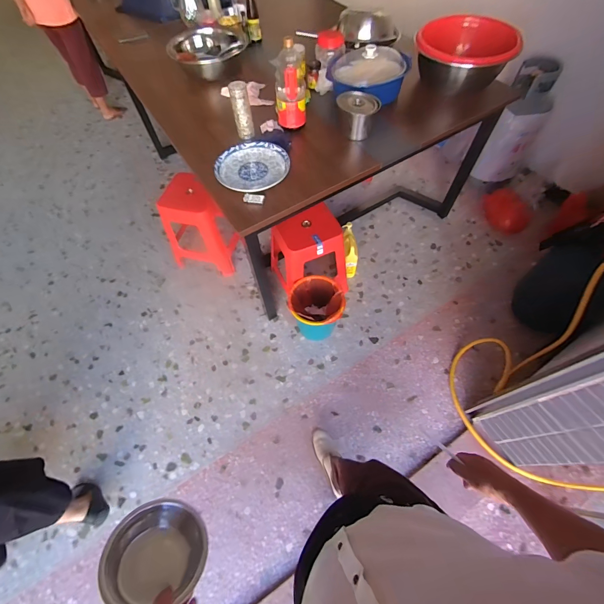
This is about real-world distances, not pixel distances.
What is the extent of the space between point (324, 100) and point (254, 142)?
467mm

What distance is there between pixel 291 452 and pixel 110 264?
5.084ft

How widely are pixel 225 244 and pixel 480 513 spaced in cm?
167.9

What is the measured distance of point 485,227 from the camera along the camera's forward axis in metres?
1.922

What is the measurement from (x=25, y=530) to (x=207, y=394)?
721mm

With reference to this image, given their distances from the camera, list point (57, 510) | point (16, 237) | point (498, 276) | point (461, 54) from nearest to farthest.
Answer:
point (57, 510), point (461, 54), point (498, 276), point (16, 237)

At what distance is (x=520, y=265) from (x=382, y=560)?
1839mm

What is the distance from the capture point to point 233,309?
1.695 m

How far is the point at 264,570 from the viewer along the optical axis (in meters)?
1.129

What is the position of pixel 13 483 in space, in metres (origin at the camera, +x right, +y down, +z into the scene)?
(-1.003, 0.632, 1.061)

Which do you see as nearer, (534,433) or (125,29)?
(534,433)

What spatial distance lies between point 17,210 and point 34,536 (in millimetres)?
2054

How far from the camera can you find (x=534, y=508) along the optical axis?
18.58 inches

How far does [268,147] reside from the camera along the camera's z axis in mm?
1161

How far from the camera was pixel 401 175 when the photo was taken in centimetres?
217.6

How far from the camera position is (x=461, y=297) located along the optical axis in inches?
66.98

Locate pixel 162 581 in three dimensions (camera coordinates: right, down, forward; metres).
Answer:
(-0.234, 0.471, 0.513)

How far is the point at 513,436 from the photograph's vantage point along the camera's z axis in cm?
115.9

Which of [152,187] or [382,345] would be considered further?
[152,187]

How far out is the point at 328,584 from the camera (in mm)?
403

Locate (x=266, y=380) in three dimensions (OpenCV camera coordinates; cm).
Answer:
(-17.3, 38.4, 149.1)

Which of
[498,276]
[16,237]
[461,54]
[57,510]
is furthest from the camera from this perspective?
[16,237]

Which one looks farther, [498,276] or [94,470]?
[498,276]
